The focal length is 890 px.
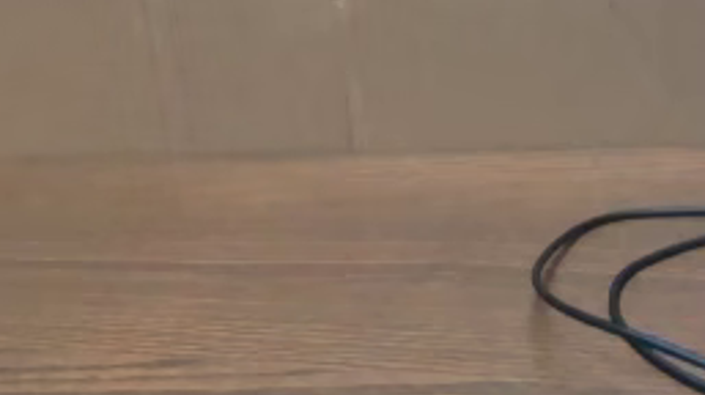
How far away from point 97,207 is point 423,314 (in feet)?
0.916

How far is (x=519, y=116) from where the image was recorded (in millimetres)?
627

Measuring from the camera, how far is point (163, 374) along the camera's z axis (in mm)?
436

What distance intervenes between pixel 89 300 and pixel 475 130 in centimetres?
29.3

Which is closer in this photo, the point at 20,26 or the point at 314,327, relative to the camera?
the point at 314,327

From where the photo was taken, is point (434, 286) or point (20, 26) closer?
point (434, 286)

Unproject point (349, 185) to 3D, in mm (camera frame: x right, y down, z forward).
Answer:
(-3, -8, 611)

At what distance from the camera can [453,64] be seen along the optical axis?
0.621m

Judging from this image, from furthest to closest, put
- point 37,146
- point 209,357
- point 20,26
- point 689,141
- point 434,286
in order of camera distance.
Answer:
point 37,146 > point 20,26 > point 689,141 > point 434,286 > point 209,357

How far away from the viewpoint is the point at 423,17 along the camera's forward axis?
612 millimetres

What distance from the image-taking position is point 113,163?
696 mm

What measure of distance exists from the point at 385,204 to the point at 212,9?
0.198 metres

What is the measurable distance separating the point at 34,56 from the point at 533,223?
0.413 m

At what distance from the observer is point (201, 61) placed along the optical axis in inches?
26.08

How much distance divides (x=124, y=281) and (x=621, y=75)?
0.345 metres

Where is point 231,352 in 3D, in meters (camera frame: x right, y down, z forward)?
(-0.062, 0.078, 0.448)

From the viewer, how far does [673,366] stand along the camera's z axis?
405 millimetres

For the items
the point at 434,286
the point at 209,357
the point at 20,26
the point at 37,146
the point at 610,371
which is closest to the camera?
the point at 610,371

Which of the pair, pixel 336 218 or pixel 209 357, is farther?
pixel 336 218

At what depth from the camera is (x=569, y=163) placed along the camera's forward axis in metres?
0.605

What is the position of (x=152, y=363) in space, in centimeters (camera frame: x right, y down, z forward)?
(-10.3, 8.5, 44.6)

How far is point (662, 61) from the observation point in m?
0.592

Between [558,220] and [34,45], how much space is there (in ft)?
1.394
